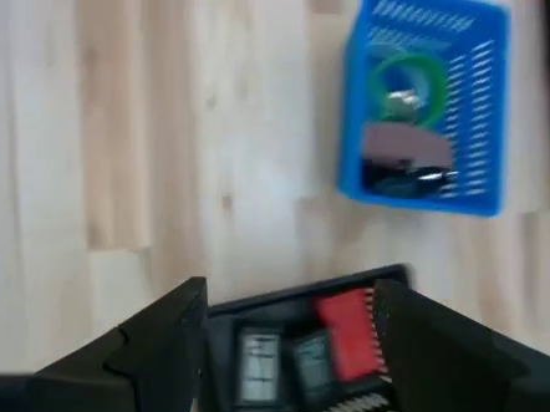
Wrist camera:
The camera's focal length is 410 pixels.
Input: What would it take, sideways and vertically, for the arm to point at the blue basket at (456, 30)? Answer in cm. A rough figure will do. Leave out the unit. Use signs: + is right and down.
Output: [+14, -9]
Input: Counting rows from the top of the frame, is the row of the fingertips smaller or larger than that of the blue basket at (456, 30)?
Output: larger
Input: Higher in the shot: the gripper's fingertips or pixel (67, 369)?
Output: the gripper's fingertips
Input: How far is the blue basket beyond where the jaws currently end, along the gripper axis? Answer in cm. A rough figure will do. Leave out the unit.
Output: 24
